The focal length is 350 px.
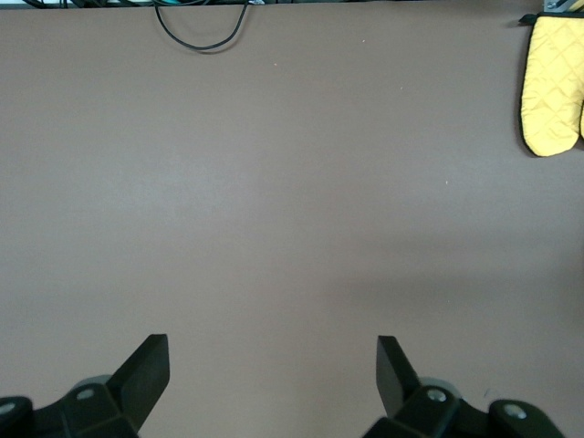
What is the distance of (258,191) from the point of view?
0.60 meters

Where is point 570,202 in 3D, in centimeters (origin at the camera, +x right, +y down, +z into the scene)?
(47.5, -3.6, 60.4)

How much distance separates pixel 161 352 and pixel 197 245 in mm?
476

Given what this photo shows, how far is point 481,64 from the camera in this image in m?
0.60

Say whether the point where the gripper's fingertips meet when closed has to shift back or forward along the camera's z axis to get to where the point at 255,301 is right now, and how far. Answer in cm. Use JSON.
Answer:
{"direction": "forward", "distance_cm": 44.7}

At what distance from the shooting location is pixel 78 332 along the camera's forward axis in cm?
61.5

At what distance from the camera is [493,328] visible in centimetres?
61.2

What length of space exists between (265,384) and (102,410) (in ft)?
1.85

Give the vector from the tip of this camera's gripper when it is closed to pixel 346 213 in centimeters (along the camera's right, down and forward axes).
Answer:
(9.8, -7.9, 44.1)

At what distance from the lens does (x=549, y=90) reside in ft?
1.92

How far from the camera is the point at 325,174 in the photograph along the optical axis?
1.980 feet

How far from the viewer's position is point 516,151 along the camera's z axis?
0.60 m

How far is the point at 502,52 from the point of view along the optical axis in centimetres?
59.5

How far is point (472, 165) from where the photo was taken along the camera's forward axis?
1.977 ft

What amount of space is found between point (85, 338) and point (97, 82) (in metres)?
0.44

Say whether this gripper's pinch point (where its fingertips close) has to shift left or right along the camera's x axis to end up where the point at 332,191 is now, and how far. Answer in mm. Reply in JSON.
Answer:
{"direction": "right", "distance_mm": 75}

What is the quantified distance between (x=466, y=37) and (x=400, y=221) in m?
0.33

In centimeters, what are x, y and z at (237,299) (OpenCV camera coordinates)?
(-9.9, 13.3, 61.1)

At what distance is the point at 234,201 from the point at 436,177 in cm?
34.9

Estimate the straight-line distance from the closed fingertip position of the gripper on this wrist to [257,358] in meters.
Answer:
0.49

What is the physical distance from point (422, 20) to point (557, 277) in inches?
19.68

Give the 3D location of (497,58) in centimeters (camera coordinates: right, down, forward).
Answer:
(34.5, -27.9, 59.6)
